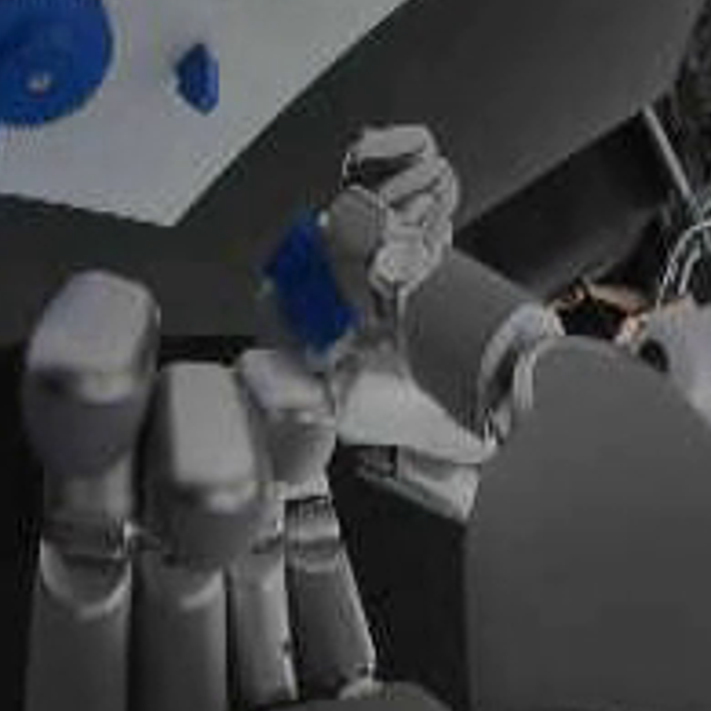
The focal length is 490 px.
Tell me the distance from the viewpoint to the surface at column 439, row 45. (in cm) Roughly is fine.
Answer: 30cm
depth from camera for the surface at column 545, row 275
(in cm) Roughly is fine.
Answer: 133cm
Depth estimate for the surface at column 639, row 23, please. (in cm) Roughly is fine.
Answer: 36cm
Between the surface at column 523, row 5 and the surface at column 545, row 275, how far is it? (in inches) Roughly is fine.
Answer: 44in
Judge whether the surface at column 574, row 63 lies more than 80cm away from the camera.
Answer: no
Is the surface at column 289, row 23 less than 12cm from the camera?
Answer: no
